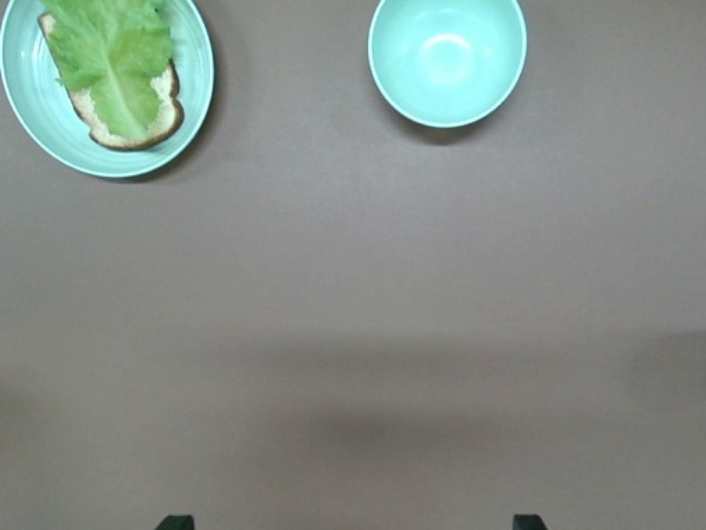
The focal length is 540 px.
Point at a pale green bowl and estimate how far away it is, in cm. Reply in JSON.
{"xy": [448, 42], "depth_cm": 49.4}
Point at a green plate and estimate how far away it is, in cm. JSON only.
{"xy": [40, 102], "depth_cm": 51.1}
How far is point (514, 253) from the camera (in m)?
0.54
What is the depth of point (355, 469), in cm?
58.3
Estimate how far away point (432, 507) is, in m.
0.59
